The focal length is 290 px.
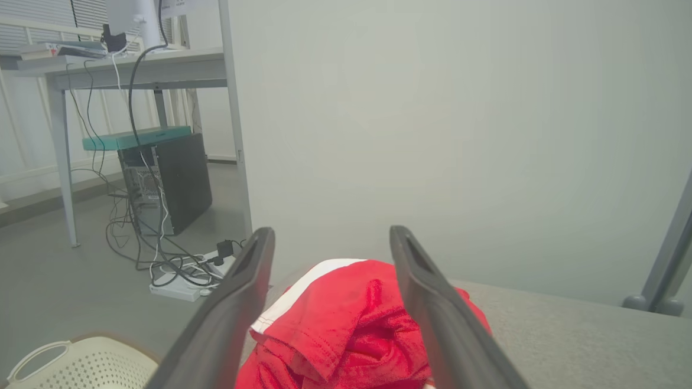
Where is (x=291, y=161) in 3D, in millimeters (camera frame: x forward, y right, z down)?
(736, -139, -84)

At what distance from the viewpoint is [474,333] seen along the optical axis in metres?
0.06

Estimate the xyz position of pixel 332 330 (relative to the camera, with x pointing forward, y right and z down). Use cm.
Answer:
(22.0, -1.0, 10.2)

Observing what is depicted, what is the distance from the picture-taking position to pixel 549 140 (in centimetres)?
57.4

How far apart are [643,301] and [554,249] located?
0.705 feet

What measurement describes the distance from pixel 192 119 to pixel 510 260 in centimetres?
283.6

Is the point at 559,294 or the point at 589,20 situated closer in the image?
the point at 589,20

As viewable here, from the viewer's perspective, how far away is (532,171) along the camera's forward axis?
0.60m

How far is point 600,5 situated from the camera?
48.4cm

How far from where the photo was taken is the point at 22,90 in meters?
1.51

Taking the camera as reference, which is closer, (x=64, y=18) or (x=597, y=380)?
(x=597, y=380)

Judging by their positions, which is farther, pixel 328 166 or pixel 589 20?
pixel 328 166

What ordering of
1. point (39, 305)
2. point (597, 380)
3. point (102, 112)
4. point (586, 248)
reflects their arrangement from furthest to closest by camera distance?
point (102, 112)
point (39, 305)
point (586, 248)
point (597, 380)

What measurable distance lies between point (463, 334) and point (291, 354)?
222 mm

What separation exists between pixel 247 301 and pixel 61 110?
1464mm

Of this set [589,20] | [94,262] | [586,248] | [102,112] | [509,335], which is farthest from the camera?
[102,112]

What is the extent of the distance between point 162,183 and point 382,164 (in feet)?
3.58

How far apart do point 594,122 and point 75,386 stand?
116.8 cm

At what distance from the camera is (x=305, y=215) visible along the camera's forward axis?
2.562 ft

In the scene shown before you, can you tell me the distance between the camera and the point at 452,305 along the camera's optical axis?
7.2 cm

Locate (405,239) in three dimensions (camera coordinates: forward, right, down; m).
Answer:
(0.097, 0.019, 0.015)

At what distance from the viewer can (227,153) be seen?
2790mm

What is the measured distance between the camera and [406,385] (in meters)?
0.21
